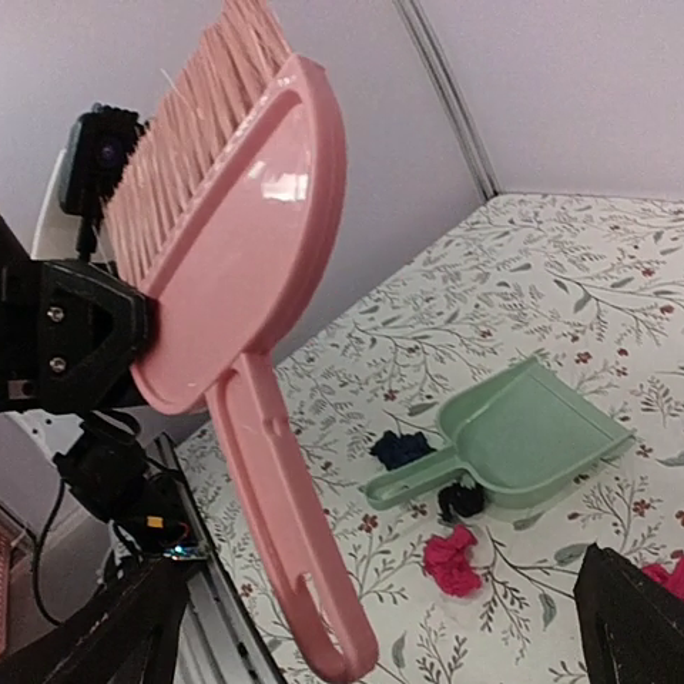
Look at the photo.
In standard image coordinates, is the x value of the mint-green plastic dustpan greater than half the image width?
yes
Fill the blank with right or left so the sentence is correct for the camera view: 'The gripper is not to the ___ of the mint-green plastic dustpan.'
right
